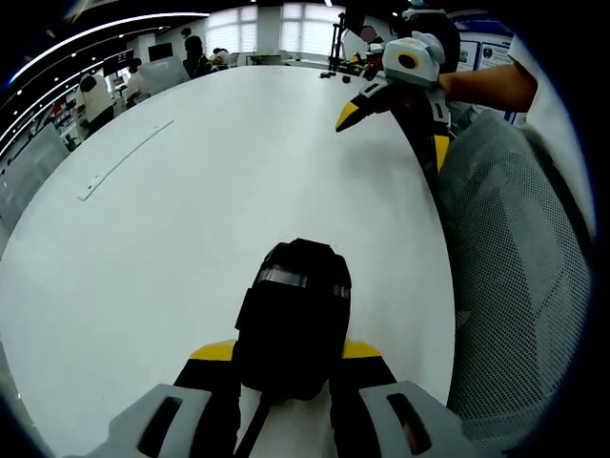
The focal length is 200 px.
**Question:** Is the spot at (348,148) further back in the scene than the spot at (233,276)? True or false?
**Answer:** True

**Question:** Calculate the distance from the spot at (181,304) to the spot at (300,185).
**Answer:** Approximately 18.6 cm

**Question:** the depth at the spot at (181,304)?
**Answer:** Approximately 15.3 cm

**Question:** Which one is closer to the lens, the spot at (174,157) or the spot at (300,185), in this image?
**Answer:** The spot at (300,185)

